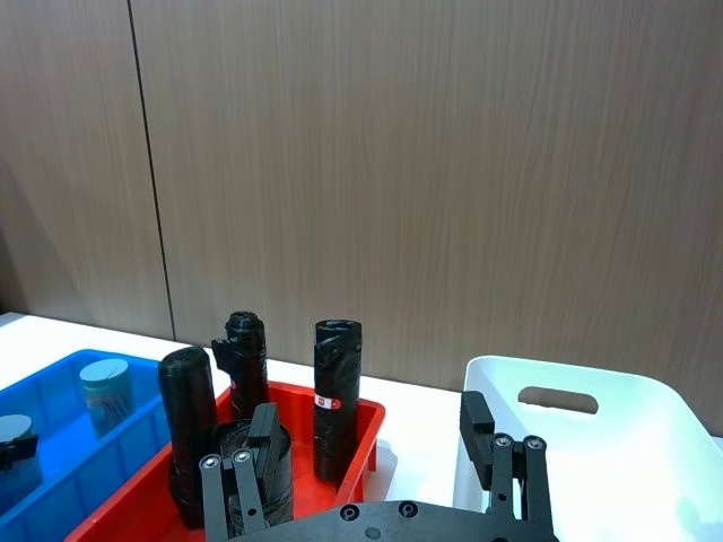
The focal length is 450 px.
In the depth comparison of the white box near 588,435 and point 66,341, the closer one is the white box near 588,435.
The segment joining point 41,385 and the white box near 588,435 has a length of 608 millimetres.
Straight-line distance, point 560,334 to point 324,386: 310 millimetres.
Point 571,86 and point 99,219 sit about 694 millimetres from each other.
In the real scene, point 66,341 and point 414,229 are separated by 606 millimetres, point to point.
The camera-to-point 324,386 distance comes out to 423 millimetres.
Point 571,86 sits 465 millimetres from the camera.
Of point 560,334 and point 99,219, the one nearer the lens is point 560,334.
